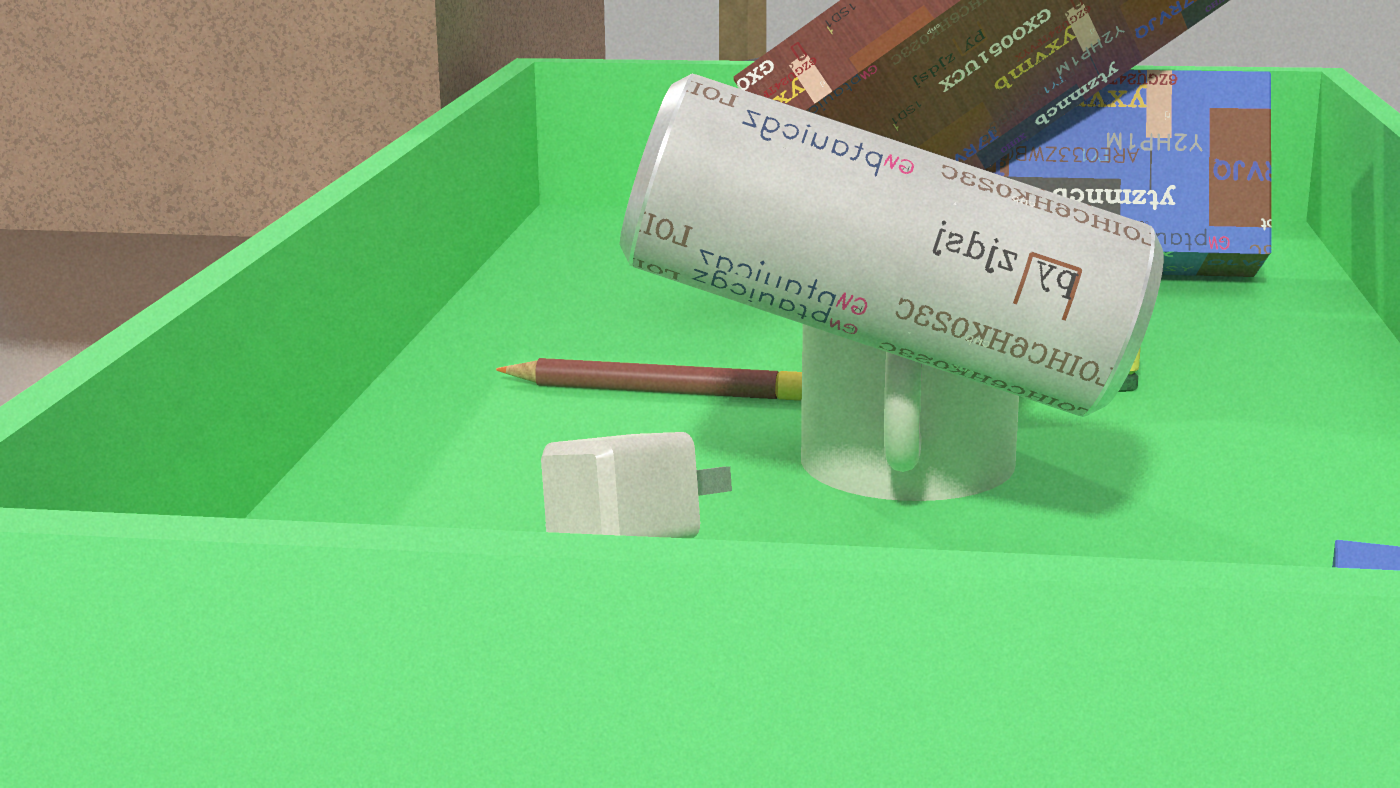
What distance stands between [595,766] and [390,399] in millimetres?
314

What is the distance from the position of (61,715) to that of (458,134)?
0.441 m

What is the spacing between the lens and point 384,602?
0.346 meters

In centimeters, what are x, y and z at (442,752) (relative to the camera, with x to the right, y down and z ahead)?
(-5.0, 7.0, 35.5)

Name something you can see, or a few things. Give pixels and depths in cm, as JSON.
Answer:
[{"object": "can", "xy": [892, 246], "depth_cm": 45.6}]

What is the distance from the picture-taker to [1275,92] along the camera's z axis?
34.06 inches

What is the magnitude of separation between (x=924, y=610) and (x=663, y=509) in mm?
116

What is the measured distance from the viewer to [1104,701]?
0.333m

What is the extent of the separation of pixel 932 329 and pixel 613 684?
157mm

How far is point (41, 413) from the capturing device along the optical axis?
417 millimetres

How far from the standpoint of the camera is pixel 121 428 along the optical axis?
458mm

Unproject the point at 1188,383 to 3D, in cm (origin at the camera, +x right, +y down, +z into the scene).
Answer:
(17.5, -0.4, 65.4)

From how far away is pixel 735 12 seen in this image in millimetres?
4033

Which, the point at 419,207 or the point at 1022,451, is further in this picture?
the point at 419,207

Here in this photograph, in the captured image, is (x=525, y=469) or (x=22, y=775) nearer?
(x=22, y=775)

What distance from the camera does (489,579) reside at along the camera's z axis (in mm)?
342

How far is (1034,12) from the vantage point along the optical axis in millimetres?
707

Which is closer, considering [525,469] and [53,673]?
[53,673]
